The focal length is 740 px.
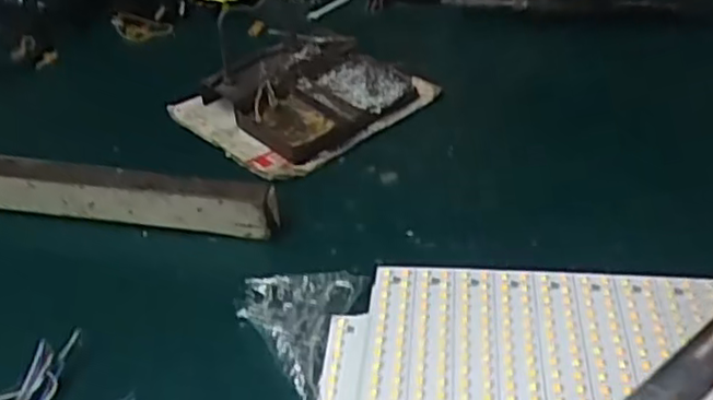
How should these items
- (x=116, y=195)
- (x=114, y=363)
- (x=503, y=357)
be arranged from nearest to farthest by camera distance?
(x=503, y=357), (x=114, y=363), (x=116, y=195)

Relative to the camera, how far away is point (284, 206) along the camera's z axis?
17.01 inches

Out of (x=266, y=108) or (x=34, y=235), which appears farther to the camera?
(x=266, y=108)

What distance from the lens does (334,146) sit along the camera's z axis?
18.42 inches

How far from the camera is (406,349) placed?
316 millimetres

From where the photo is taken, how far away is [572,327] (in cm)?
31.9

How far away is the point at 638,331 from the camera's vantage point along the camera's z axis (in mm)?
315

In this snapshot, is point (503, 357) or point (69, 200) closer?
point (503, 357)

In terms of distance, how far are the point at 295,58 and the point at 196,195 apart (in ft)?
0.54

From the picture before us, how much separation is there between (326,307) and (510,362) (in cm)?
9.7

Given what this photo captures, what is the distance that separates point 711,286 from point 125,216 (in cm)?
30.1

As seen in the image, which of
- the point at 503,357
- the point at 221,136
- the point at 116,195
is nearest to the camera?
the point at 503,357

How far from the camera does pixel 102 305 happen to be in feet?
1.50

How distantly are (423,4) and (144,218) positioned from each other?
12.68 inches

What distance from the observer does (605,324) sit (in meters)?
0.32

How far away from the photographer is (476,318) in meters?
0.33

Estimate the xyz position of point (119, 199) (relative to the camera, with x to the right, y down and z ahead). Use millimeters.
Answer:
(-130, 0, 408)

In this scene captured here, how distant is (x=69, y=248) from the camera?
1.432ft

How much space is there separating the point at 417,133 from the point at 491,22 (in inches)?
6.17

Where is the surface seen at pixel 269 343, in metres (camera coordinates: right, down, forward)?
(-0.040, 0.066, 0.340)

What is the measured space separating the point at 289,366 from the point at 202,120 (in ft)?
0.75

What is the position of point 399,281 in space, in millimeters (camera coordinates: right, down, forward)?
(20, 38, 348)
